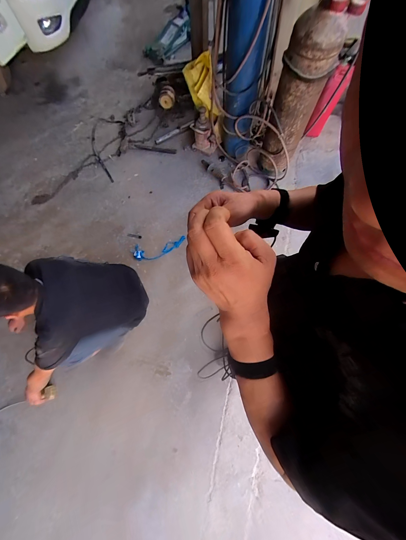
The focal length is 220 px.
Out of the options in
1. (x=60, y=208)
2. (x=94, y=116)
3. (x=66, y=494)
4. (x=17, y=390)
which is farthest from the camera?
(x=94, y=116)

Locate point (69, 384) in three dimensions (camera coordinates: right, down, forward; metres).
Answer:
(-0.821, 0.712, 1.302)

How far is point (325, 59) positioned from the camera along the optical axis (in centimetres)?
108.5

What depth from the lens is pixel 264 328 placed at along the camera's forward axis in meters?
0.26

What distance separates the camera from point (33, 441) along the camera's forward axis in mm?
1214

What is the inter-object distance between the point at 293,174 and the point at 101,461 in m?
2.38

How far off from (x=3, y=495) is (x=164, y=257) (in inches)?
64.18

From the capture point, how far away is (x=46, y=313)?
0.85 m

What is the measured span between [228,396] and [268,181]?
62.21 inches

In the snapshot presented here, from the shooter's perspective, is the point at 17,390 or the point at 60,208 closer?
the point at 17,390

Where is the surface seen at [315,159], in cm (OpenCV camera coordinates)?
(95.2, -93.4, 187.9)

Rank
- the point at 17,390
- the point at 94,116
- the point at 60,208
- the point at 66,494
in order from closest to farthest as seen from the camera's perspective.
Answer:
the point at 66,494, the point at 17,390, the point at 60,208, the point at 94,116

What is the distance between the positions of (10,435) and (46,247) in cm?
118.1

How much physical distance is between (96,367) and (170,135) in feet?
6.41

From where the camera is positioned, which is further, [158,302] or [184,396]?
[158,302]

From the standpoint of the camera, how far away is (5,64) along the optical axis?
172.3 cm

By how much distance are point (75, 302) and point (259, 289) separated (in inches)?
36.98

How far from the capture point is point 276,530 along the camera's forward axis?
1.08m

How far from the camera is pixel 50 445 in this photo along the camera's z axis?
47.66 inches

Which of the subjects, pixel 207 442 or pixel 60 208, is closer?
pixel 207 442

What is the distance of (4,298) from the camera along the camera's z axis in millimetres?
704

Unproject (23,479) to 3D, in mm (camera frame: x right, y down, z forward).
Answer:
(-1003, 1174, 1156)

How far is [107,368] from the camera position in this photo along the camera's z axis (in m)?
1.35
